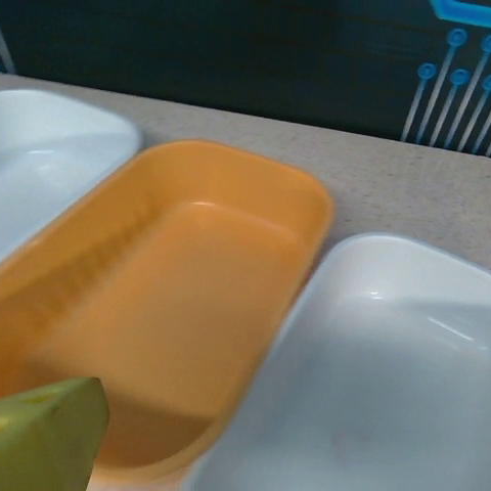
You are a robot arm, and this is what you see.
For the white plastic tray at 376,391 to come early in a sideways sweep across the picture, which side should the sweep start on, left or right?
Right

Should the camera pan right to bring the orange tray at 157,291 to the centre of the shot?
No

From which side should air be blown at the white plastic tray at 376,391 to move it away from the photo's middle, right or left?
Left

